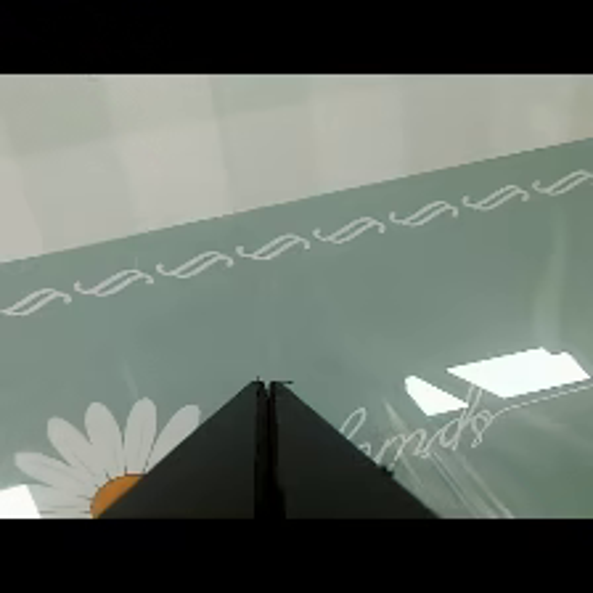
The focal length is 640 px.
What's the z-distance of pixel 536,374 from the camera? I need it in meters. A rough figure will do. I'd say 0.34m.
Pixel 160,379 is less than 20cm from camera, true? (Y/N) N.
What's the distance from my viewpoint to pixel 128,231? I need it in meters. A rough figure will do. It's roughly 0.27m from the lens.
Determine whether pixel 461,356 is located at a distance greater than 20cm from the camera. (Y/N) Y.
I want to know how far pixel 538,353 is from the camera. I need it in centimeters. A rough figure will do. About 33cm from the camera.
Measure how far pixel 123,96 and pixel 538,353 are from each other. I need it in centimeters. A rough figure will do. About 24cm, straight-line.
